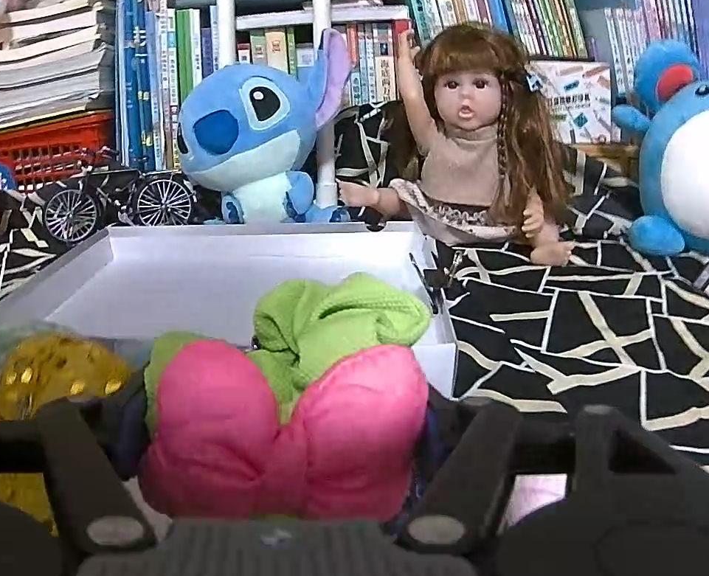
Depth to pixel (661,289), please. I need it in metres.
0.423 m.
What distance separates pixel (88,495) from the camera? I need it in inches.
2.6 in.
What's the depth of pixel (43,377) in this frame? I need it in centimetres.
19.7 cm.
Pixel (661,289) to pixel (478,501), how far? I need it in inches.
17.0 in.
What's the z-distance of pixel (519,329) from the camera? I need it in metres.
0.380 m.
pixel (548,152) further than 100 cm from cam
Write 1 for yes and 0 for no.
0
